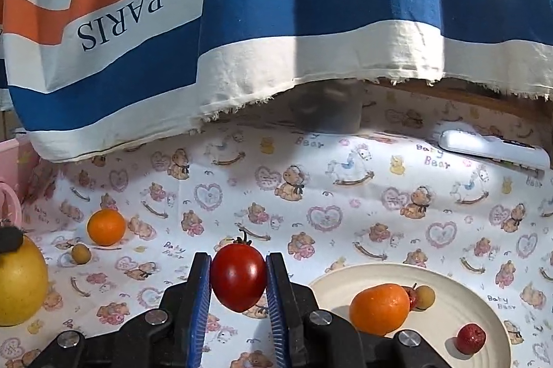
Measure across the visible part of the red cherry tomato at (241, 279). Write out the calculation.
True size ≈ 2.8 cm
Edge pixels: (220, 247), (256, 302)
Apparent size = √((256 - 220)² + (302 - 247)²) = 66 px
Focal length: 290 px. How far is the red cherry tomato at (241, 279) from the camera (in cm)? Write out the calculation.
Depth = focal length × true size / apparent size = 290 × 2.8 / 66 = 12.3 cm
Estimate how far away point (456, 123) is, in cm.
30.6
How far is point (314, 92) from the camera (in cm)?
29.0
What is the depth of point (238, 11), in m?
0.188
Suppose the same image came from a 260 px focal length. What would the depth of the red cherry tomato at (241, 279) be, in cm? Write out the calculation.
Depth = focal length × true size / apparent size = 260 × 2.8 / 66 = 11.0 cm
